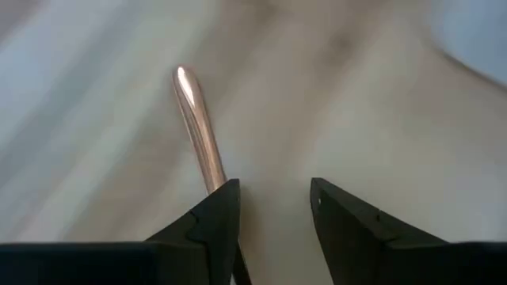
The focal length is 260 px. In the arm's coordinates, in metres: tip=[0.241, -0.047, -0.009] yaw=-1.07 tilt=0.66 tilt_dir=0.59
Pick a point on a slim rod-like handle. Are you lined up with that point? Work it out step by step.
Slim rod-like handle: at (198, 126)
Where the gripper would land if lowered vertically: (278, 192)
Gap right in the image ≈ -0.037 m
Gap up in the image ≈ 0.032 m
Image right, in the arm's axes = (cos(yaw), sin(yaw)) = (cos(-1.07), sin(-1.07)) = (0.480, -0.877)
Image up, in the arm's axes = (-sin(yaw), cos(yaw)) = (0.877, 0.480)
Move = gap right × image right + gap up × image up = -0.037 × (0.480, -0.877) + 0.032 × (0.877, 0.480) = (0.010, 0.048) m
Target = tip + move = (0.241, -0.047) + (0.010, 0.048) = (0.251, 0.001) m
Length of the move = √(0.010² + 0.048²) = 0.049 m
Lined up (within 0.02 m)? 0.049 ≥ 0.02, so no
